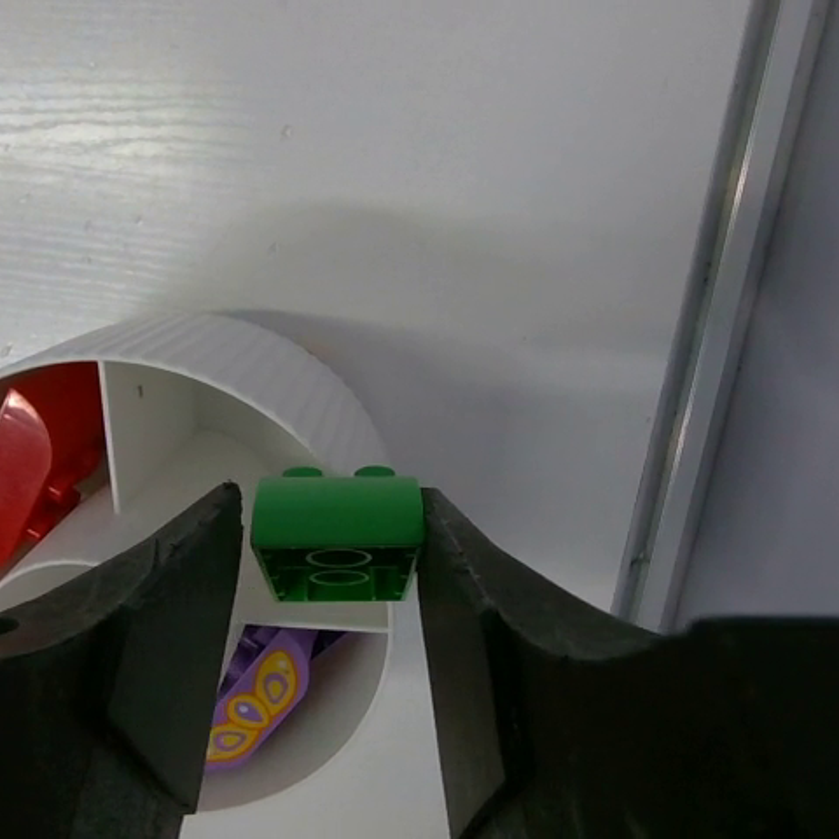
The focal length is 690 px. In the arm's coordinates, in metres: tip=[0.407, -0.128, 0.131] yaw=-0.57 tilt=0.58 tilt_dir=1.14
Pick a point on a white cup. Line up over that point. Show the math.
White cup: at (284, 376)
Where the gripper would land: (325, 501)
Offset right in the image: about -0.018 m
Offset up in the image: about 0.016 m
Image right, in the arm's axes = (cos(yaw), sin(yaw)) = (cos(-0.57), sin(-0.57)) = (0.842, -0.540)
Image up, in the arm's axes = (-sin(yaw), cos(yaw)) = (0.540, 0.842)
Move = offset right * image right + offset up * image up = -0.018 * (0.842, -0.540) + 0.016 * (0.540, 0.842) = (-0.007, 0.023) m
New position = tip + move = (0.407, -0.128) + (-0.007, 0.023) = (0.400, -0.105) m
Distance to move = sqrt((-0.007)^2 + 0.023^2) = 0.024 m
Already lined up (within 0.02 m)? 0.024 >= 0.02, so no
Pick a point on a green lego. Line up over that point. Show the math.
Green lego: at (336, 535)
Where the gripper would land: (325, 501)
Offset right in the image: about 0.004 m
Offset up in the image: about 0.000 m
Image right, in the arm's axes = (cos(yaw), sin(yaw)) = (cos(-0.57), sin(-0.57)) = (0.842, -0.540)
Image up, in the arm's axes = (-sin(yaw), cos(yaw)) = (0.540, 0.842)
Move = offset right * image right + offset up * image up = 0.004 * (0.842, -0.540) + 0.000 * (0.540, 0.842) = (0.003, -0.002) m
New position = tip + move = (0.407, -0.128) + (0.003, -0.002) = (0.410, -0.130) m
Distance to move = sqrt(0.003^2 + (-0.002)^2) = 0.004 m
Already lined up (within 0.02 m)? 0.004 < 0.02, so yes
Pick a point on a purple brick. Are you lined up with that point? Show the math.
Purple brick: at (257, 691)
Where the gripper would land: (325, 501)
Offset right in the image: about -0.027 m
Offset up in the image: about -0.082 m
Image right, in the arm's axes = (cos(yaw), sin(yaw)) = (cos(-0.57), sin(-0.57)) = (0.842, -0.540)
Image up, in the arm's axes = (-sin(yaw), cos(yaw)) = (0.540, 0.842)
Move = offset right * image right + offset up * image up = -0.027 * (0.842, -0.540) + (-0.082) * (0.540, 0.842) = (-0.067, -0.054) m
New position = tip + move = (0.407, -0.128) + (-0.067, -0.054) = (0.340, -0.182) m
Distance to move = sqrt((-0.067)^2 + (-0.054)^2) = 0.086 m
Lined up (within 0.02 m)? 0.086 >= 0.02, so no
